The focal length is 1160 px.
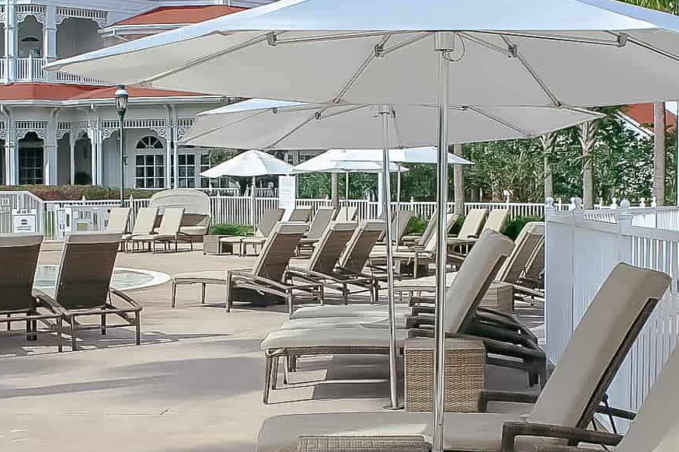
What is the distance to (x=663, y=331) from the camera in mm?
6224

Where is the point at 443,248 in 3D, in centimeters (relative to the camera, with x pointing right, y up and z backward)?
(43, -10, -484)

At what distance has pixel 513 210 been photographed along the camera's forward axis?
2972 centimetres

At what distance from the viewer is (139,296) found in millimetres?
15007

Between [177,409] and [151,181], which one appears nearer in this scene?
[177,409]

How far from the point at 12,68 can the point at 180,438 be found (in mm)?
38214

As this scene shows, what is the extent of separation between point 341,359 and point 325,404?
6.80 feet

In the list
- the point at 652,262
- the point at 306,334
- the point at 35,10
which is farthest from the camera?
the point at 35,10

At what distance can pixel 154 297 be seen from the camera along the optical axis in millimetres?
14715

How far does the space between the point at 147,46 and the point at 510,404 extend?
3.58m

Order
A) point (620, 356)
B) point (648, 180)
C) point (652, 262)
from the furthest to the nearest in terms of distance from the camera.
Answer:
point (648, 180) > point (652, 262) > point (620, 356)

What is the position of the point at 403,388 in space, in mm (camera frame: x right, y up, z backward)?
(430, -1093, -7754)

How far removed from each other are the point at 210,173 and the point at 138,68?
25.3 meters

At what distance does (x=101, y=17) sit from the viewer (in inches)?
1758

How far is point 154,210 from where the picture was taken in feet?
83.8

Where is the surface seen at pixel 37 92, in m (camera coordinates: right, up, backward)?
(-10.74, 4.73, -41.27)

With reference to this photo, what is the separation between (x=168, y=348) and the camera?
10018 mm

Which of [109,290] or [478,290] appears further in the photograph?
[109,290]

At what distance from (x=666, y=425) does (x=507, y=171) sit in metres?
29.2

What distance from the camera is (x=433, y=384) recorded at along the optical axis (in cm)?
601

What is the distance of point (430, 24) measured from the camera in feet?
10.9

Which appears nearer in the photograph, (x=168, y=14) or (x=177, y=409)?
(x=177, y=409)

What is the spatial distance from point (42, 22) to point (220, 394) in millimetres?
38988
